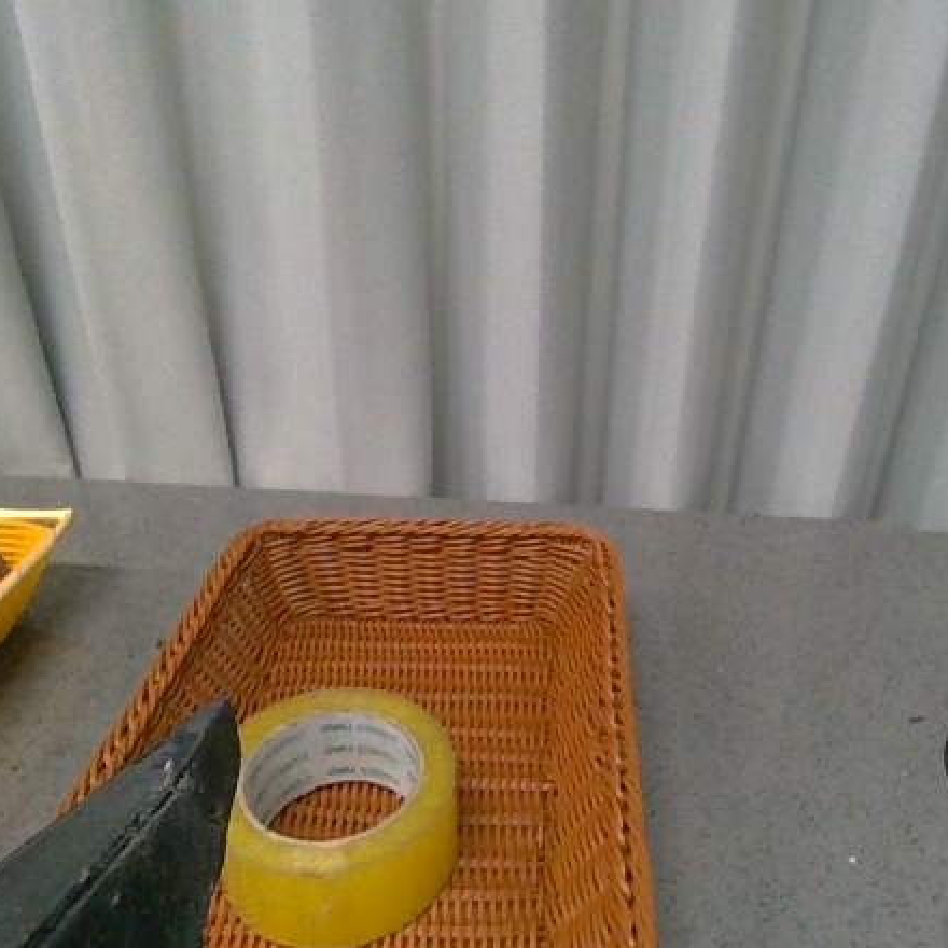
end effector tip to the tape near (330, 890) distance (cm) = 27.8
